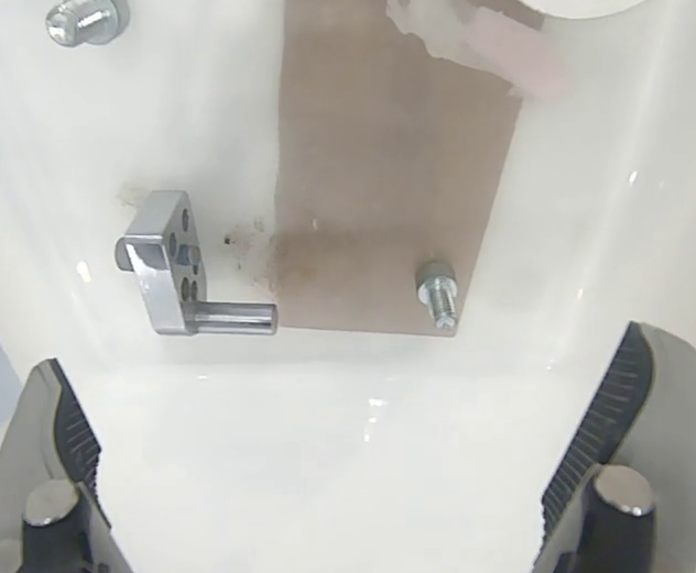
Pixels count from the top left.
What's the camera's distance to the bolt at (x=90, y=18)? Use mm. Answer: 109 mm
What's the camera's distance to the pin at (x=182, y=282)? Use mm. Answer: 144 mm
What's the camera's distance to the small screw at (x=437, y=290)? Use mm. Answer: 162 mm
What's the camera's distance to the brown sheet at (x=387, y=135)? Use mm. Answer: 142 mm
What's the camera's distance to point (x=127, y=437)? Use mm. Answer: 216 mm
What's the camera's distance to point (x=104, y=416)? Use mm. Answer: 208 mm
Estimate depth: point (x=167, y=351). Use mm. Answer: 188 mm
Please compare point (x=227, y=40) and point (x=290, y=379) and say which is nearer to the camera. Answer: point (x=227, y=40)
